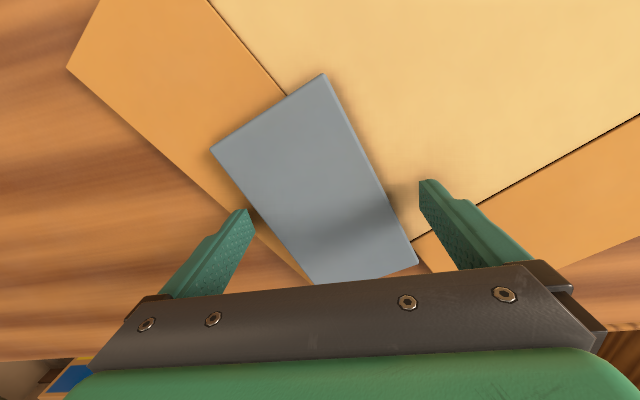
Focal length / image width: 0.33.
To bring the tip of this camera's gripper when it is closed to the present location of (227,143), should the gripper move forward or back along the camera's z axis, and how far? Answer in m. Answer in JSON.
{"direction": "back", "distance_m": 0.018}

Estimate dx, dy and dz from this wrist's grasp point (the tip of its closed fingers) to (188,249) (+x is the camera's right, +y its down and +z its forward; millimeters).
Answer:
(-115, 35, 38)

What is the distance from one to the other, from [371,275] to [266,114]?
13.2cm

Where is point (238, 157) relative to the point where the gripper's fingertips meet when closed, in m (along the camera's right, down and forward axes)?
(-0.055, -0.031, -0.014)

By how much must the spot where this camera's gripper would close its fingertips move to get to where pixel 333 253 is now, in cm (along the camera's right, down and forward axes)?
(0.3, 3.3, 1.4)

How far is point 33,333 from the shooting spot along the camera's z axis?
0.26 metres

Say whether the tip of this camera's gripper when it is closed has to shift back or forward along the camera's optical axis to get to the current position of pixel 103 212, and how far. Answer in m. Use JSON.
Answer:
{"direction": "forward", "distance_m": 0.026}

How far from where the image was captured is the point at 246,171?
0.14 m

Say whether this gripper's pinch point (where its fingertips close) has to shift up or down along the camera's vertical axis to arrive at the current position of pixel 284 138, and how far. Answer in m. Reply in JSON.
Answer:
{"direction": "up", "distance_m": 0.040}

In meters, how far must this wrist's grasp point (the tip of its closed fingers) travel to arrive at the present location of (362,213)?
0.02

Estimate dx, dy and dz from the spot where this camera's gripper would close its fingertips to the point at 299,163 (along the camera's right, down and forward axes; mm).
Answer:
(-19, -27, -15)

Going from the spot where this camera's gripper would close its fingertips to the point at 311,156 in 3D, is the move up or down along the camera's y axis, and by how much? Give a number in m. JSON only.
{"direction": "up", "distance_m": 0.031}

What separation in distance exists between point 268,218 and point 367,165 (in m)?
0.07

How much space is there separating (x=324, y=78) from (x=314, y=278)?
0.449ft

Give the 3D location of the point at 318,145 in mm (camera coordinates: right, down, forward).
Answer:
(-1, -31, 132)

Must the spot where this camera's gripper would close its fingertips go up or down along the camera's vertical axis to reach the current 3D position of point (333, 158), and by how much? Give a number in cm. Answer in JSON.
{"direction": "up", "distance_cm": 3.0}

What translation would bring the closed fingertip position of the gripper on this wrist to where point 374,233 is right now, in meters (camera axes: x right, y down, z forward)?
(0.030, 0.017, 0.004)

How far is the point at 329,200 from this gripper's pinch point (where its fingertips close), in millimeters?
7

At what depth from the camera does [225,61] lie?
123mm

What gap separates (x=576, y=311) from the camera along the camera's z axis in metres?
0.06
